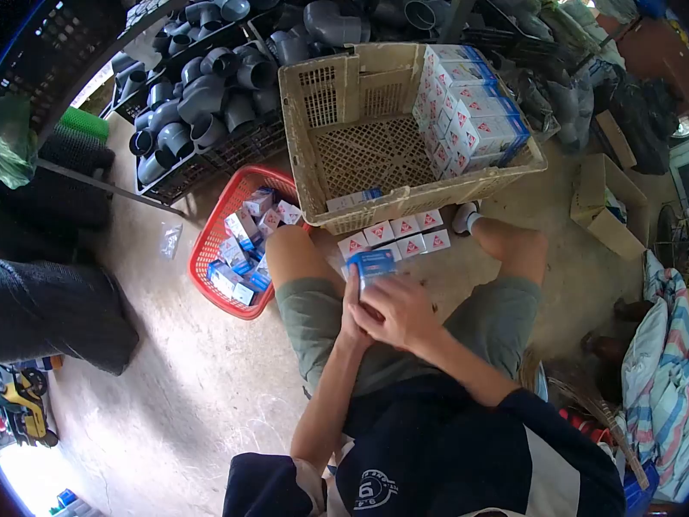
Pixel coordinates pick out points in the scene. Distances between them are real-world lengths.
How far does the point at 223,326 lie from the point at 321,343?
2.353 feet

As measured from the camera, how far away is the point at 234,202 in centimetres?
84.0

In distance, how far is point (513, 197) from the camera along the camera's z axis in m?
0.957

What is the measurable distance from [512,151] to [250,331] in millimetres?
1040

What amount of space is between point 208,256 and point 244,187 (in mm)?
269

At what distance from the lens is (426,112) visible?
585 millimetres

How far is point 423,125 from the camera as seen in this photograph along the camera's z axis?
0.630 meters

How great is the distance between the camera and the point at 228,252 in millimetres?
816

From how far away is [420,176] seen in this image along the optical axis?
650mm

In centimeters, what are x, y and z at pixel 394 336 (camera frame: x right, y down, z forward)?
(6.9, 10.8, 35.0)

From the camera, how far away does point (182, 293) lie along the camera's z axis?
3.308ft

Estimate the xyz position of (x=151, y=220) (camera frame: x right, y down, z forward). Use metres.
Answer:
(-0.877, -0.176, 0.955)

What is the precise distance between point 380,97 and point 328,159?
0.224 m

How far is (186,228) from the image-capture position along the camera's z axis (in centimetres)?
103.2

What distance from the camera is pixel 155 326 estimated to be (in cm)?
100.5

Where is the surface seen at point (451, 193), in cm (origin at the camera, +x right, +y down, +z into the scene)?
(22.7, -14.0, 51.6)

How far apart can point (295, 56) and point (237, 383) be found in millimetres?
1226

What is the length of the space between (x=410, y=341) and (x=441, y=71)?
52.8 centimetres
